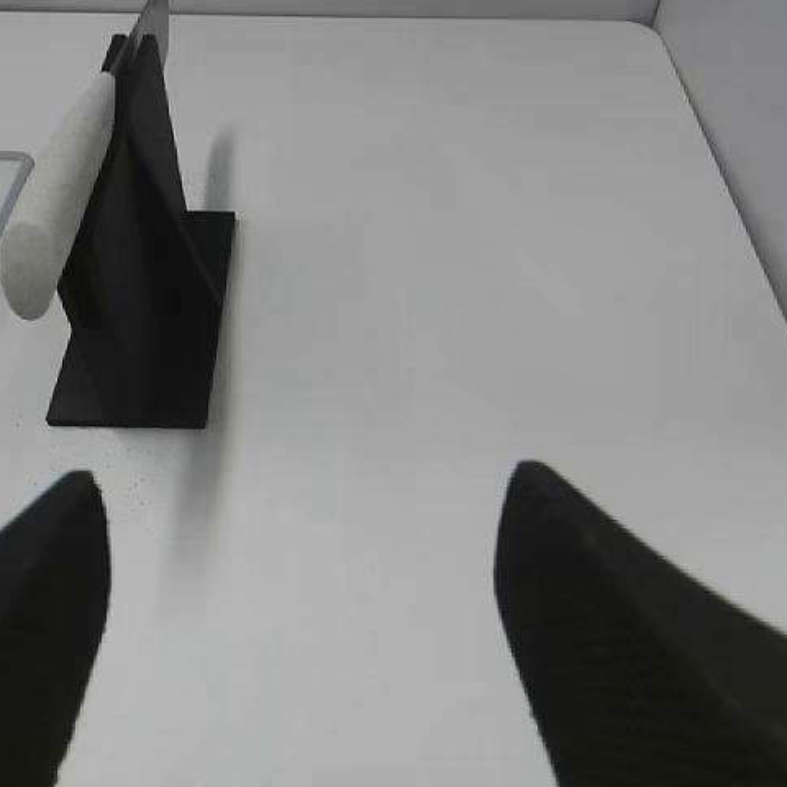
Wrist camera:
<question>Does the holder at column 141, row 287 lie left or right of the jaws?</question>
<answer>Left, judging by the image.</answer>
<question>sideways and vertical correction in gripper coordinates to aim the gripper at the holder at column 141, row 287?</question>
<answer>Go 75 millimetres left and 55 millimetres down.</answer>
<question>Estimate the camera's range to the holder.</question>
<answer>Looks like 389 millimetres.</answer>
